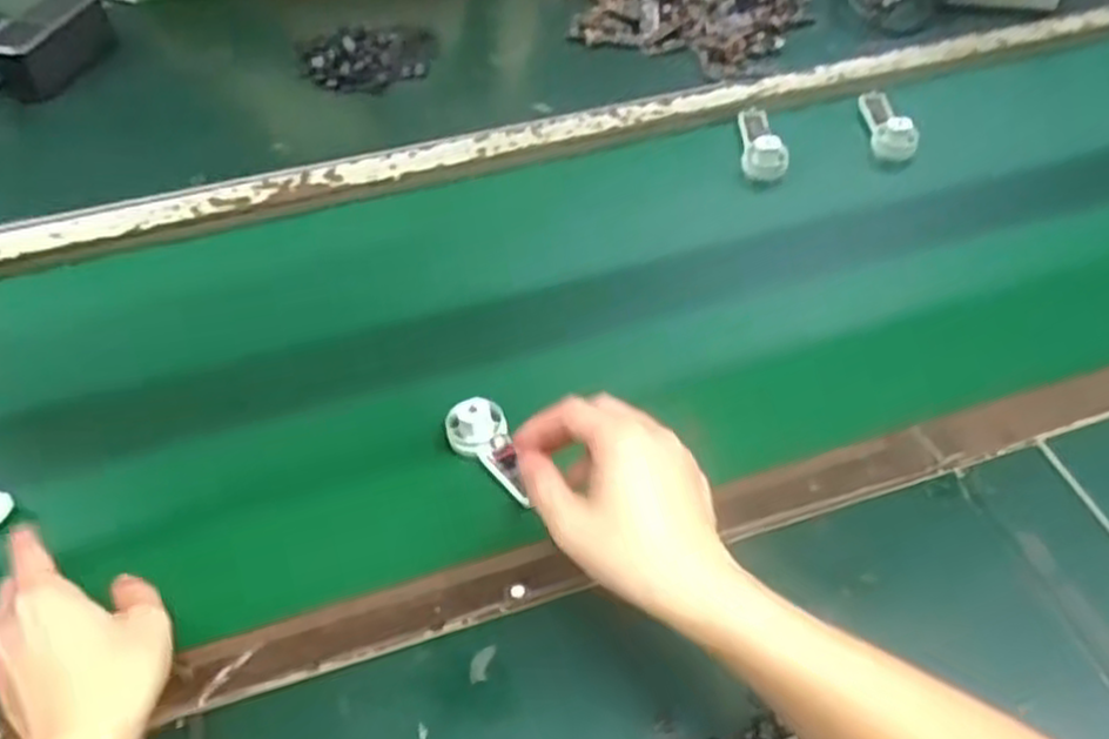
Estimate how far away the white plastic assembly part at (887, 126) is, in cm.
80.4
